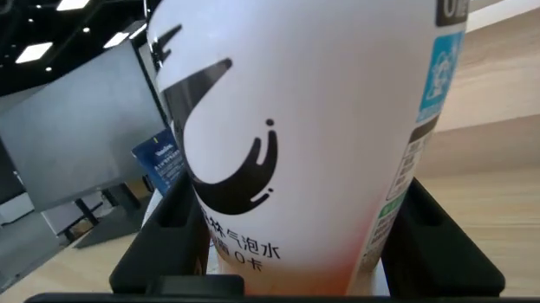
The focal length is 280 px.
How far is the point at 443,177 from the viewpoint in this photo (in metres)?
0.36

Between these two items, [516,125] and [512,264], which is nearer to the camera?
[512,264]

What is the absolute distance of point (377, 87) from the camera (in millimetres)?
51

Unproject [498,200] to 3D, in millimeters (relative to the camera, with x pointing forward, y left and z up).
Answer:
(290, -234, -50)

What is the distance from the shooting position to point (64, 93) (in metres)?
0.65

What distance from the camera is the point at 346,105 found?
5.1 centimetres

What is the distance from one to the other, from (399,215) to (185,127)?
0.07 metres

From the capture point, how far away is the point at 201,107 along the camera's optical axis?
2.29 inches

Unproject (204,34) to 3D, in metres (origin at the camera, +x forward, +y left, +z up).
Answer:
(0.050, 0.011, 0.021)

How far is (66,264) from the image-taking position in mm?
686

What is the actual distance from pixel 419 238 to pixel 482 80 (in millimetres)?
418

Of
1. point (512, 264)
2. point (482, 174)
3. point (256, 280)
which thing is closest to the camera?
point (256, 280)

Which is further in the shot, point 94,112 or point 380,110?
point 94,112

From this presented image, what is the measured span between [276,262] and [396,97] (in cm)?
4.9

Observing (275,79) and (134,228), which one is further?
(134,228)

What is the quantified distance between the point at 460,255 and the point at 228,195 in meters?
0.06

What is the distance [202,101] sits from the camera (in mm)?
57

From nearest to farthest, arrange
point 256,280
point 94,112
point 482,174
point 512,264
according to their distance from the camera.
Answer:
point 256,280 → point 512,264 → point 482,174 → point 94,112

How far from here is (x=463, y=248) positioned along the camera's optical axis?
0.238 ft

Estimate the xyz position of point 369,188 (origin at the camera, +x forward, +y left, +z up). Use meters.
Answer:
(0.061, -0.021, -0.008)

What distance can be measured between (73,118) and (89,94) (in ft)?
0.28

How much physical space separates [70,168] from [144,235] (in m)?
0.81

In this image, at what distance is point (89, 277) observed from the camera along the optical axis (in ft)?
1.82
